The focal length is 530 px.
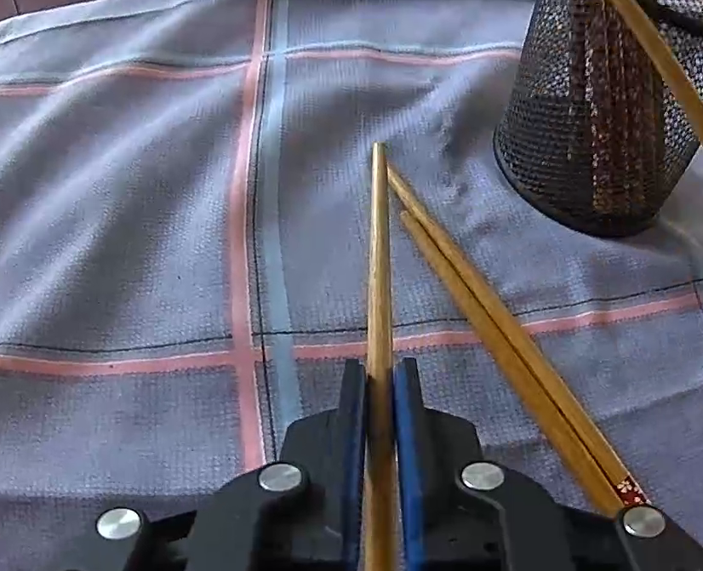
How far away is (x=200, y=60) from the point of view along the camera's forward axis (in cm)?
23.0

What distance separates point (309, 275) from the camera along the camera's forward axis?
0.170 metres

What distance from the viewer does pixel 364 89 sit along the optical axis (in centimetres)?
22.1

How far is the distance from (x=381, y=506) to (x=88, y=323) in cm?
10.7

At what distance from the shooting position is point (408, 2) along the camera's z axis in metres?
0.267

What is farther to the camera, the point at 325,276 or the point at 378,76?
the point at 378,76

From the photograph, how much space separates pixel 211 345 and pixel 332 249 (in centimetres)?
5.2

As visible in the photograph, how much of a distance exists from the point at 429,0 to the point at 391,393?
24.5 centimetres

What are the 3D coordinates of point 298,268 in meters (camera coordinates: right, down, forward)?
(-0.017, -0.006, 0.171)

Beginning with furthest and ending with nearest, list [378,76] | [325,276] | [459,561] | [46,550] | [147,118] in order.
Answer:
[378,76] > [147,118] > [325,276] > [46,550] > [459,561]

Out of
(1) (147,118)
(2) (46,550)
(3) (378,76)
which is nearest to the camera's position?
(2) (46,550)

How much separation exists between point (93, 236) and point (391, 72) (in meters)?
0.151

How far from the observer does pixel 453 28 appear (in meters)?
0.257

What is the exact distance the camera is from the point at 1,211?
0.175 m

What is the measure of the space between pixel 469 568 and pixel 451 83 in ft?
0.691

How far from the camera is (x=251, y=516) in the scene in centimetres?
7.4

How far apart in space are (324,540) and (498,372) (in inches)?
3.82

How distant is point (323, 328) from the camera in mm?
160

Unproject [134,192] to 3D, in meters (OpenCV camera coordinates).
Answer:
(-0.081, -0.033, 0.181)

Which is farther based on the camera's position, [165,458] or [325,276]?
[325,276]

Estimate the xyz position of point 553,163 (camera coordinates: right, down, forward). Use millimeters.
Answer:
(74, -44, 178)

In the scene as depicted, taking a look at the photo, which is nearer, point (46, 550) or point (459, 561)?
point (459, 561)

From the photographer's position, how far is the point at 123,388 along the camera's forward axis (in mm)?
145
